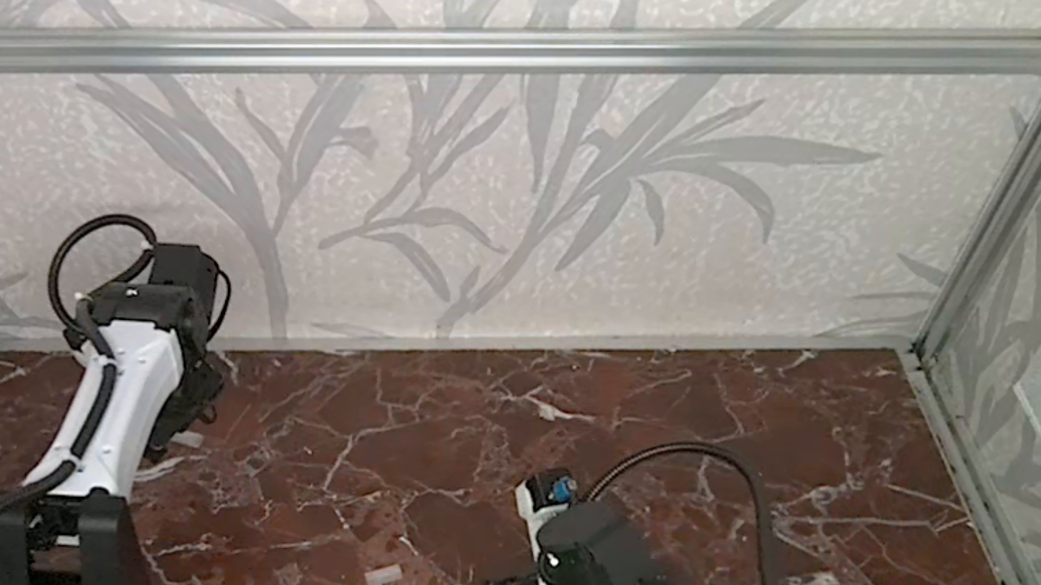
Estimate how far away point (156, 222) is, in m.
1.147
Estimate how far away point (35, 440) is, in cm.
115.1
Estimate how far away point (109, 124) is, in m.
1.051
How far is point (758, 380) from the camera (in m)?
1.210
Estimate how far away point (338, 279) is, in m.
1.203
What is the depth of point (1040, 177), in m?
1.057
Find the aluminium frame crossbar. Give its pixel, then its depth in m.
(1032, 55), 0.969 m
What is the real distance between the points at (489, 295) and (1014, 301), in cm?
58.5
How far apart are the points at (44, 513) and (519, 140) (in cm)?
64.6
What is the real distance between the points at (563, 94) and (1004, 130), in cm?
46.6
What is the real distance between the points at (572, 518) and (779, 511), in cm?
46.7
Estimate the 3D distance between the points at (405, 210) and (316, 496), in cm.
33.3
